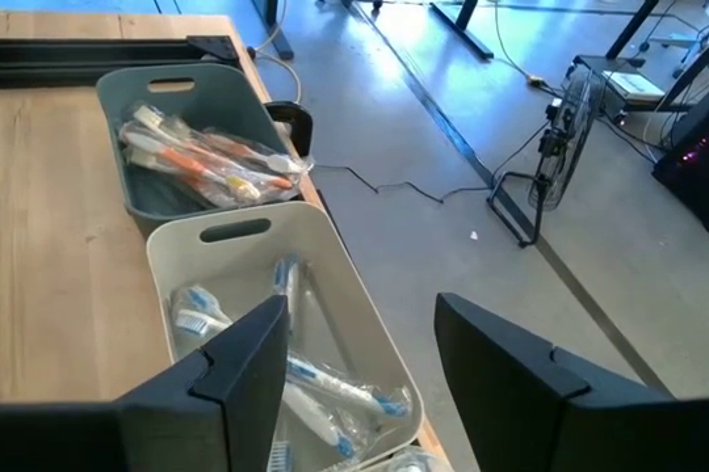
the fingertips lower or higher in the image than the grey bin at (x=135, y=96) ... lower
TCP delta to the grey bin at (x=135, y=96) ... left by 0.21 m, up by 0.04 m, forward by 0.35 m
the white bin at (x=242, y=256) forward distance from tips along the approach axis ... 0.23 m
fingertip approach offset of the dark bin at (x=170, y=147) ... 0.29 m
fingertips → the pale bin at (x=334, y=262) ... 0.23 m
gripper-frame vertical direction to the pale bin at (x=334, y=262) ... down
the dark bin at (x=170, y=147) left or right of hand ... left
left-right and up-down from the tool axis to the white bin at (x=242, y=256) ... left by 0.08 m, down by 0.09 m
